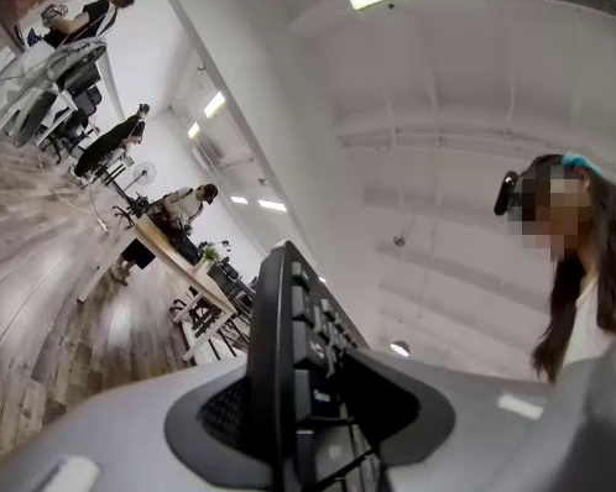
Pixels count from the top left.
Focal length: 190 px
quick check: the spot at (178, 328) or the spot at (182, 367) closer to cam?
Answer: The spot at (182, 367)
Please report the distance between the lens and the spot at (375, 118). Use feet.
Answer: 6.6 ft
What's the distance to the spot at (189, 225) from the camera position? Use feet.
Answer: 6.3 ft
Range to the spot at (447, 120)? Use feet.
Answer: 4.7 ft
What is the Euclidean distance between the spot at (178, 328) and the spot at (375, 118)? Use feet.
Answer: 12.0 ft
Estimate, in the real 3D scene, the distance from the spot at (422, 114) to the spot at (182, 367). Use feet.
Answer: 11.7 ft
Compute the depth of the spot at (422, 114) in camera coordinates. Use feet.
Answer: 5.2 ft
